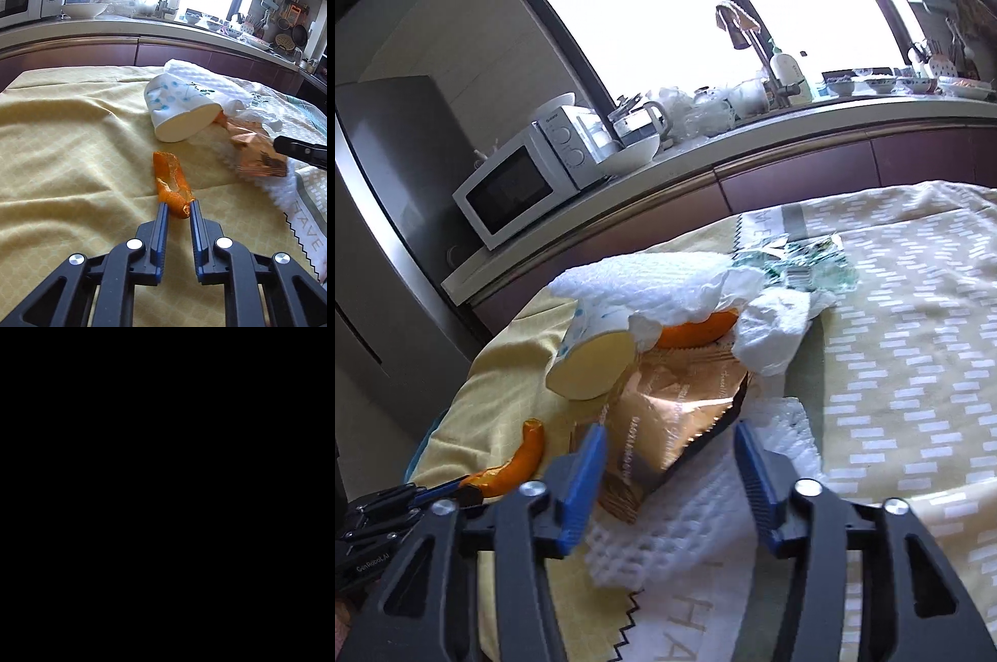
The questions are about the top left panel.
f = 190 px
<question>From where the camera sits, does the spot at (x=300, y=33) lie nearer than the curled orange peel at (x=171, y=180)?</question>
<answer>no</answer>
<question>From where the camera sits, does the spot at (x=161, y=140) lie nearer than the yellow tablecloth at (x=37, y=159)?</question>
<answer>no</answer>
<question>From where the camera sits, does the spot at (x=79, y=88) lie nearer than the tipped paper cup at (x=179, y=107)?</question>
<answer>no</answer>
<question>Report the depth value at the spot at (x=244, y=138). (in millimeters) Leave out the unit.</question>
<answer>195</answer>
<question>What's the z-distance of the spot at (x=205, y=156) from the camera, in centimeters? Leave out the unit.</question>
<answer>21</answer>
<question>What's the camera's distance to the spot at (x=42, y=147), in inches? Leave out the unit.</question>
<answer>7</answer>
